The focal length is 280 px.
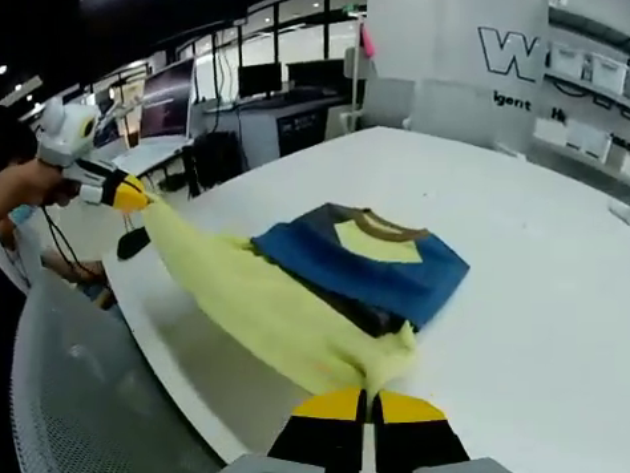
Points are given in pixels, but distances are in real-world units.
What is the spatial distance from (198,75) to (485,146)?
19.282 feet

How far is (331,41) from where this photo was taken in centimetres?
320.3

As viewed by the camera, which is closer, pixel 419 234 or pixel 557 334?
pixel 557 334

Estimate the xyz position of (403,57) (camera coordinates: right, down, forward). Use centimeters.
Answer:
(74.6, -171.7, 217.3)

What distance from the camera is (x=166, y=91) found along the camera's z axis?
679mm

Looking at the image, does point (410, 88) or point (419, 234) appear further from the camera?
point (410, 88)

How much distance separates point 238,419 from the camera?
0.745 ft

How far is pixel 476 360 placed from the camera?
0.247 metres

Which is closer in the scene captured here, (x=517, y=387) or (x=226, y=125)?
(x=517, y=387)

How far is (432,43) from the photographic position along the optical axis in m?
1.950

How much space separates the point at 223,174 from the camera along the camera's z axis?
104.39 inches

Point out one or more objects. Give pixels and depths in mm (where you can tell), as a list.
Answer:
- blue garment (366, 267): 368 mm
- chair (93, 433)
- yellow fabric (259, 300)

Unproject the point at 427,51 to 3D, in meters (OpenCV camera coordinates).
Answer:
(0.930, -1.738, 2.017)

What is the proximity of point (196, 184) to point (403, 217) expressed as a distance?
2.450 feet

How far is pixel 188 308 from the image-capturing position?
362 mm

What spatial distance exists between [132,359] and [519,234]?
0.676 m

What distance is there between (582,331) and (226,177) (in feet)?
9.283

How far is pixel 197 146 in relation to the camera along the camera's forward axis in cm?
267.8
